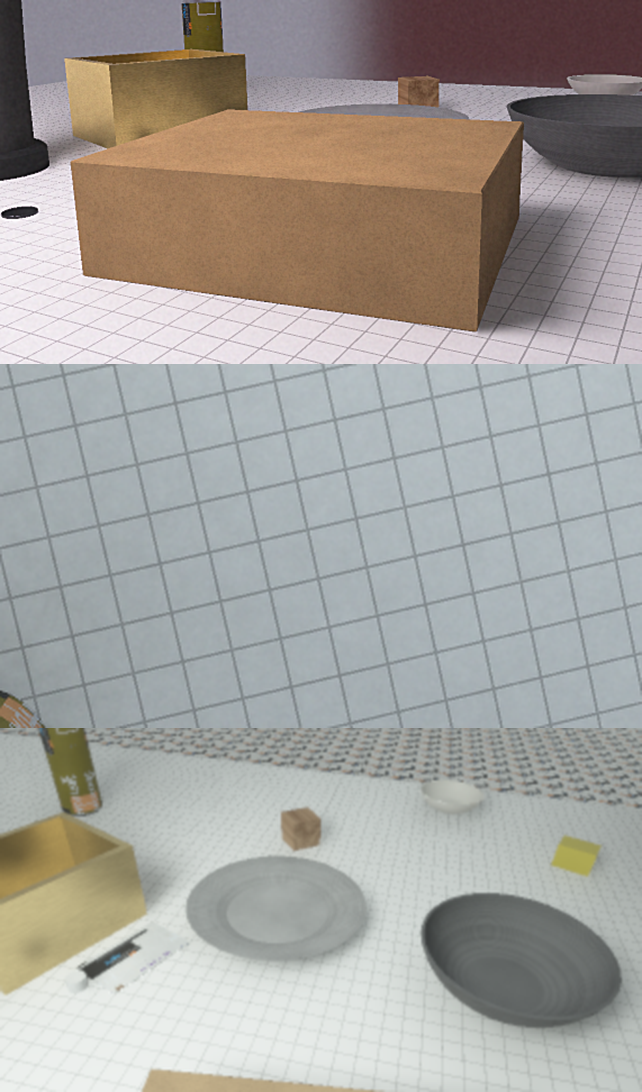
Estimate how far from the lens the spot at pixel x=223, y=577 is. Use cm. Leave out the unit.
Answer:
30.8
Estimate the real-world distance between the spot at pixel x=223, y=577 and the spot at pixel x=535, y=639. Use cm. Leave out the unit.
Answer:
10.3
I need the actual distance from the spot at pixel x=572, y=685 to the spot at pixel x=518, y=721, not the on-screen one. Use cm. Leave out the unit.
Answer:
2.1
Checking: how far is the spot at pixel x=433, y=365 from my camera right now, in cm? Leave out the unit.
Answer:
31.5
The spot at pixel x=518, y=721 is how far from the camera, in cm? Leave out the unit.
Answer:
32.7
How far back from the lens is the spot at pixel x=572, y=685, in cm? Leave out the unit.
Answer:
32.9
Is the separation between the spot at pixel x=535, y=639 and the camera under 70 centimeters? (yes/no)
Answer:
yes
